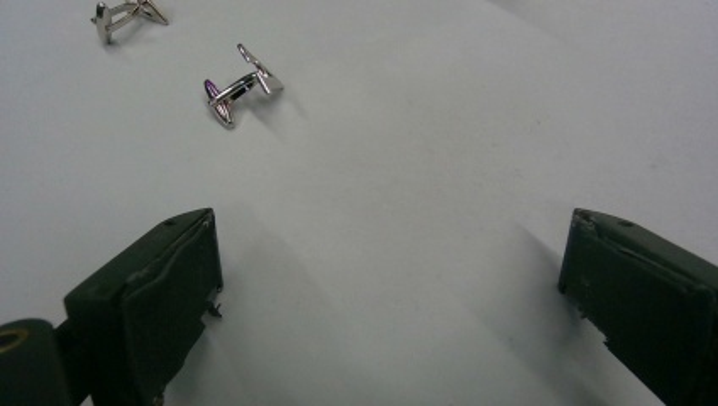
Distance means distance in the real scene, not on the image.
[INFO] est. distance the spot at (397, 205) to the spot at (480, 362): 0.047 meters
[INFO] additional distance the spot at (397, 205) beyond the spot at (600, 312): 0.037 meters
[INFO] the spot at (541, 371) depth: 0.090 meters
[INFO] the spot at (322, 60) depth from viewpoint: 0.139 meters
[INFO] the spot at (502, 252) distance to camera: 0.104 meters
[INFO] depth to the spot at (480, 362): 0.091 meters
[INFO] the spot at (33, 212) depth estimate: 0.110 meters
